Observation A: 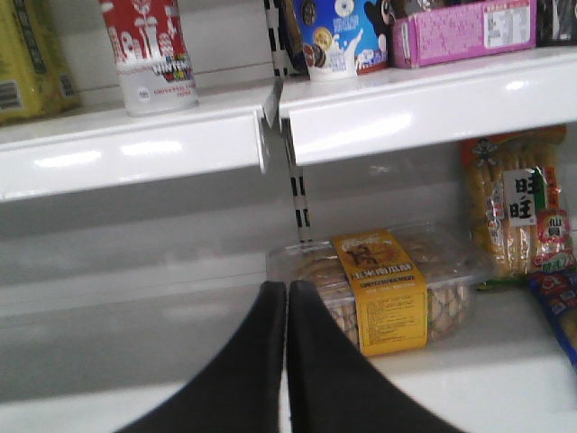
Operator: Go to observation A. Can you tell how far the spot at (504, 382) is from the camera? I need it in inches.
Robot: 16.9 inches
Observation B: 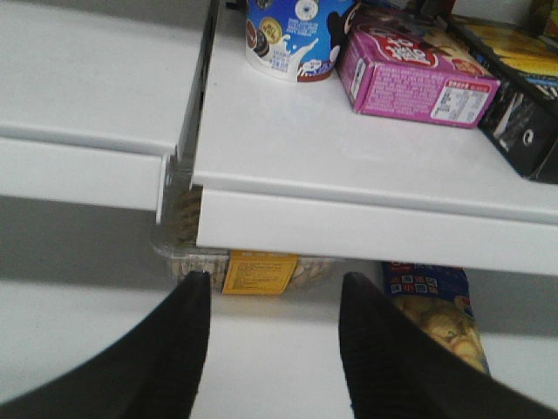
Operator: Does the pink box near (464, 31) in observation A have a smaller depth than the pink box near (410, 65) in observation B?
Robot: no
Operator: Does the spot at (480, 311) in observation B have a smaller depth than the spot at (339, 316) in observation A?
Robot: no
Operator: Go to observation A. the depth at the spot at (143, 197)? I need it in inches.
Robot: 25.5 inches
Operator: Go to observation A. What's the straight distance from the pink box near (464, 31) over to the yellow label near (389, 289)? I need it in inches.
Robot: 9.7 inches
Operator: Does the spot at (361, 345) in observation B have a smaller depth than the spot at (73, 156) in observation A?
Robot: yes
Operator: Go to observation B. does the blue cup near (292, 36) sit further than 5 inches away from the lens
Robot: yes
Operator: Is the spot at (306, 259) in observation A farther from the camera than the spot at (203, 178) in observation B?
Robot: yes
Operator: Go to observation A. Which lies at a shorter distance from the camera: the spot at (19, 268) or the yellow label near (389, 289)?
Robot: the yellow label near (389, 289)
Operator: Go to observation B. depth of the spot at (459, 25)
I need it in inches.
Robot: 13.9 inches
